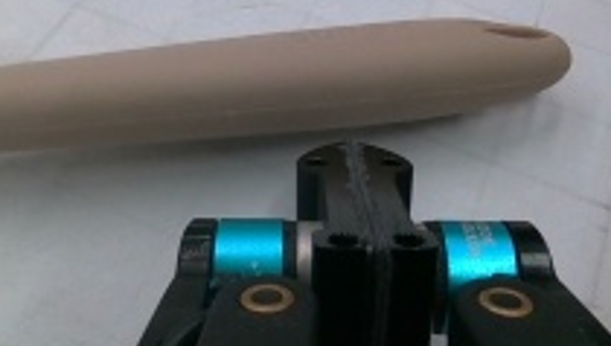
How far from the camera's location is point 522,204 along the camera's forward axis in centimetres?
12.0

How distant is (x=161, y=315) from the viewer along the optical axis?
7.4 cm

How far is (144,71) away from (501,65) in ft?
0.219

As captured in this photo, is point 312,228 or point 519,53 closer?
point 312,228

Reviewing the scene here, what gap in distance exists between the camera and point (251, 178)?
0.350 feet

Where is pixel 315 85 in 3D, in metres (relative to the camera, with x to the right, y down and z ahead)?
(0.002, -0.014, 0.101)

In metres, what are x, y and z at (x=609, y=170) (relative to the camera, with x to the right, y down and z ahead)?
(0.060, -0.001, 0.126)

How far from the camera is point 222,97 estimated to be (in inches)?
3.93

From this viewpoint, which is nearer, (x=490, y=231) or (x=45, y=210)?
(x=490, y=231)

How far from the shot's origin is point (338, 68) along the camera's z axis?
3.99 inches

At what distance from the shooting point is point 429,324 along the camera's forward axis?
0.075 meters

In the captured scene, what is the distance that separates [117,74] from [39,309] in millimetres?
42

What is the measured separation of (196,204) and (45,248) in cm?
3.0

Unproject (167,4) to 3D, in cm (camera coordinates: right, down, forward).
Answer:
(-3.2, -3.9, 14.3)

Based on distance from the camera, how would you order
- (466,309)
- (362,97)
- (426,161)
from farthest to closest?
(426,161)
(362,97)
(466,309)

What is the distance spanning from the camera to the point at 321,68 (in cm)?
10.1

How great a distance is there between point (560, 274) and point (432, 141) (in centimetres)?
3.4

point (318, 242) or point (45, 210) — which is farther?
point (45, 210)

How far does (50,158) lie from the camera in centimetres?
12.1

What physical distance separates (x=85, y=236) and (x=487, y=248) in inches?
2.73

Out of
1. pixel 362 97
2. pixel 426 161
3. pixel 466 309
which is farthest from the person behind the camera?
pixel 426 161

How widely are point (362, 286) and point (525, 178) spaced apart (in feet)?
0.202

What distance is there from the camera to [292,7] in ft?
0.472
